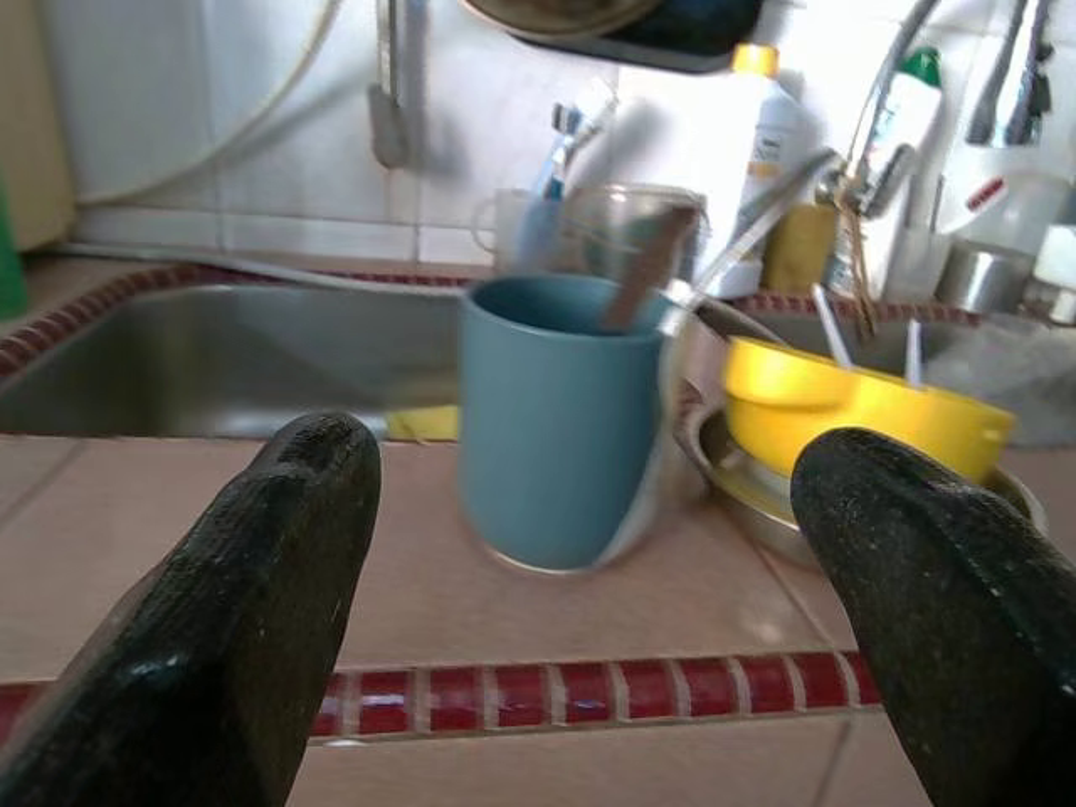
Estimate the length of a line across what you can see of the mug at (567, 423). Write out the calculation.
Real span ≈ 7.0 cm
Endpoints: (460, 422), (665, 424)
Span in pixels = √((665 − 460)² + (424 − 422)²) = 205 px
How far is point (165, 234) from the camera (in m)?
0.645
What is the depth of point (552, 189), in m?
0.627
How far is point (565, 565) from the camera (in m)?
0.242
